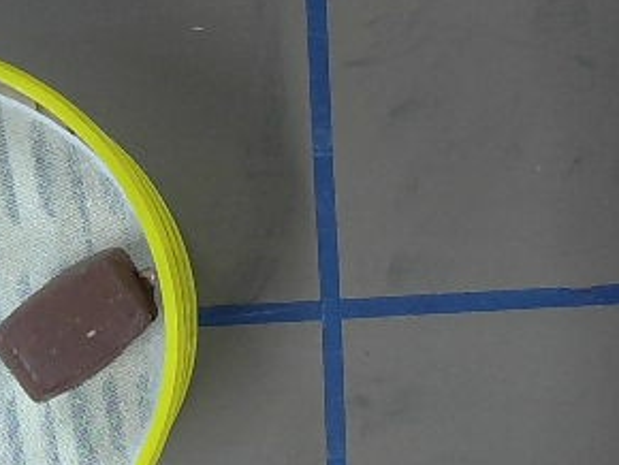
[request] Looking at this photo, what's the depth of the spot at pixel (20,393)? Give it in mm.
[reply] 393 mm
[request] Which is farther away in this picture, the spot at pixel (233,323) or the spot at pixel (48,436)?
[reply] the spot at pixel (233,323)
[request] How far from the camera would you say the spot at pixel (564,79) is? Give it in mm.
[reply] 501 mm
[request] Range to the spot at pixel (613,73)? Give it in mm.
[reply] 503 mm
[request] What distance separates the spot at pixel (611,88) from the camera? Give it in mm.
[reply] 503 mm
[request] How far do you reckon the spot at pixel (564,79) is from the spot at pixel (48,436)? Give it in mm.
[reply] 299 mm
